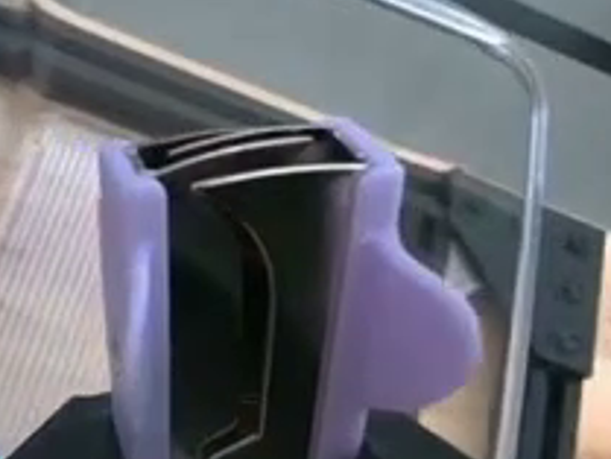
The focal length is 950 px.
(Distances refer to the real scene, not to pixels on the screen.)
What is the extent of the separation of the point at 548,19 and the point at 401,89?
1.458m

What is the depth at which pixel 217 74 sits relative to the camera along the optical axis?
0.341 meters

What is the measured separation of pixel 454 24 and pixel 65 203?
140mm

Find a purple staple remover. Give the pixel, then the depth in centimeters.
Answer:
(247, 317), 8.0 centimeters

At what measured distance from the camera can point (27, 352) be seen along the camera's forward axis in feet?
0.976

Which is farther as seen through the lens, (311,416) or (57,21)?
(57,21)

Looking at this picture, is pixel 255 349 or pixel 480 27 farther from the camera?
pixel 480 27

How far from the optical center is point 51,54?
33.1cm

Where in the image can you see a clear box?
(77,112)

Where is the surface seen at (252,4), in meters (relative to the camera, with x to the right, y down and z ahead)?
(-0.017, -0.069, 0.297)

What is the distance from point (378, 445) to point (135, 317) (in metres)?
0.028

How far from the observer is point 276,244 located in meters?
0.078

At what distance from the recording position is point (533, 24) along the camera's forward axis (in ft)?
5.520

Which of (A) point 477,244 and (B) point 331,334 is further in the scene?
(A) point 477,244

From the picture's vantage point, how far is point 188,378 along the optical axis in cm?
8.1

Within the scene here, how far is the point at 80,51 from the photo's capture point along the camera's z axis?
0.332 metres

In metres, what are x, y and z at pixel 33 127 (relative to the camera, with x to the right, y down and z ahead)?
(-0.098, -0.037, 0.332)

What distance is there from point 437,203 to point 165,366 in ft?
0.953

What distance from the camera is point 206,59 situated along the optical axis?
336mm
